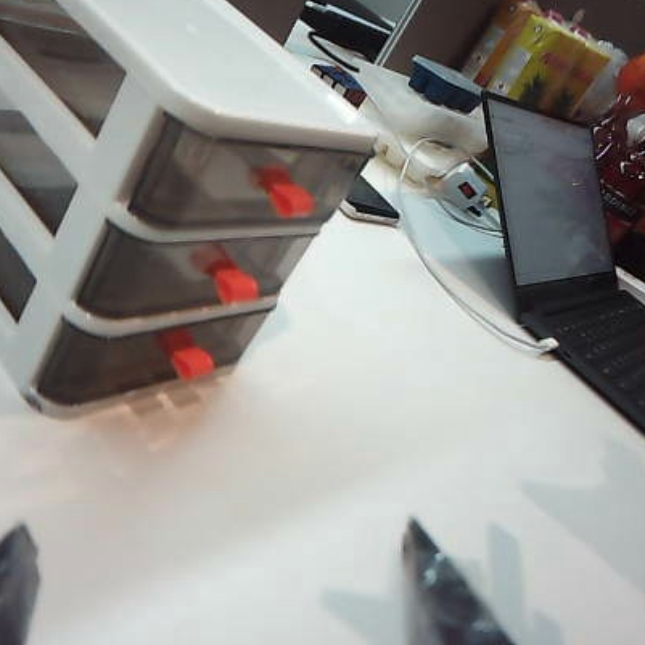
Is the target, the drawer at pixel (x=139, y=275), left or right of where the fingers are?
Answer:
left
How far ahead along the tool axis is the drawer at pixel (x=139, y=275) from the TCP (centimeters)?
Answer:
18.9
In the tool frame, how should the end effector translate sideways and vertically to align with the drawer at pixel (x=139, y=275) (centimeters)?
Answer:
left 5.3; down 6.8
